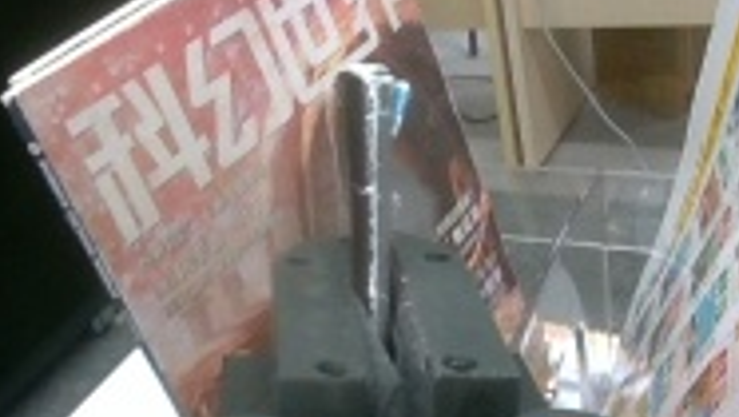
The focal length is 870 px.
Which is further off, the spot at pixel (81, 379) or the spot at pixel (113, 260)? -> The spot at pixel (81, 379)
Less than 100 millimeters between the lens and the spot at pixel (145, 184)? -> No
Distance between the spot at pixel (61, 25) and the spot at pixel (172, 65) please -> 1035 millimeters
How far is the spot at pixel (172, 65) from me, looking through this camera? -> 263 millimeters
